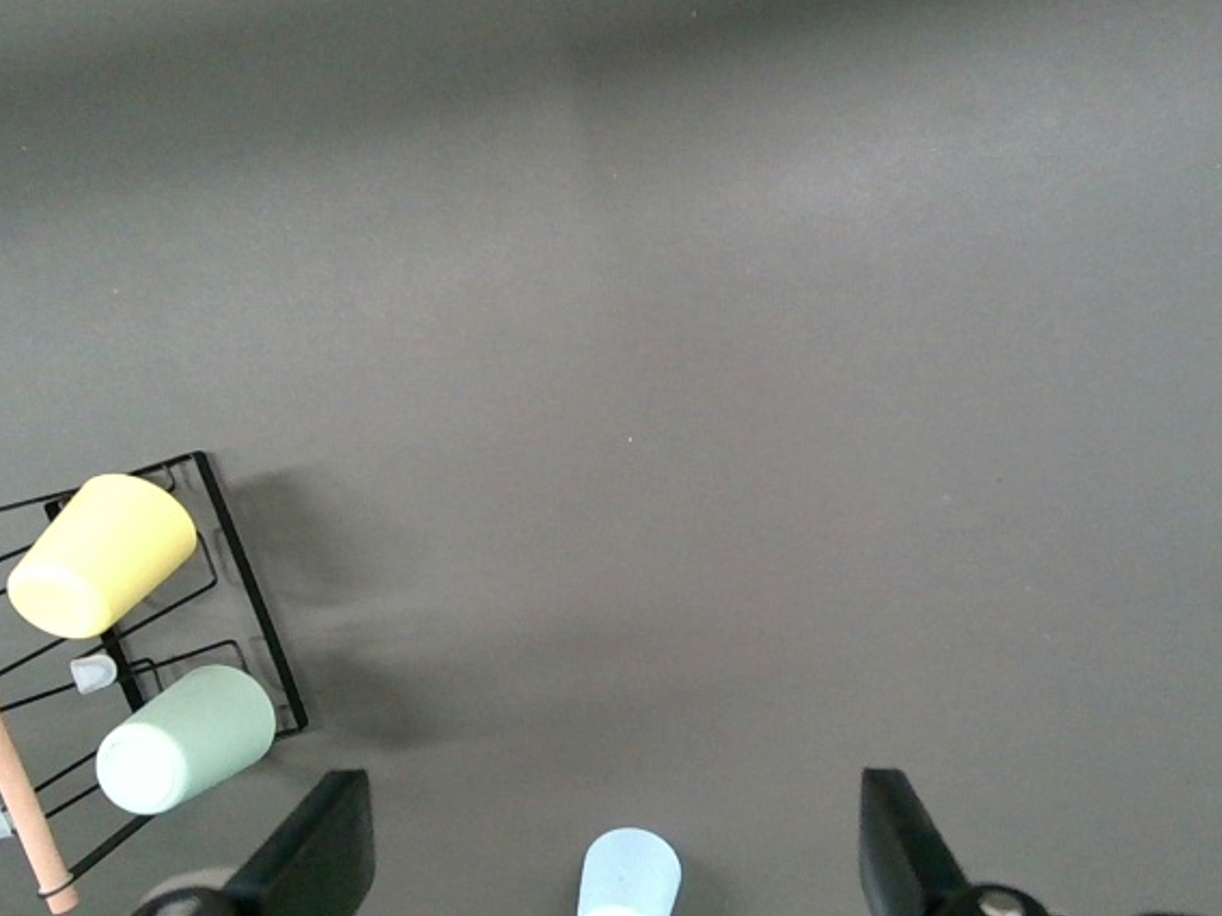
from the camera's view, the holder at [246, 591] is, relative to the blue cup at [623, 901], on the left.
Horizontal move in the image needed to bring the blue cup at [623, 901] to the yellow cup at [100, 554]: left.
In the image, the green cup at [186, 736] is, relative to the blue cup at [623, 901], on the left.
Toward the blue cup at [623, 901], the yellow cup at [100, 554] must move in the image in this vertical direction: down.
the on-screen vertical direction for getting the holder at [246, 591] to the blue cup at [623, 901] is down
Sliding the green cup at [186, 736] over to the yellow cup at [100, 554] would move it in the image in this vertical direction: up.
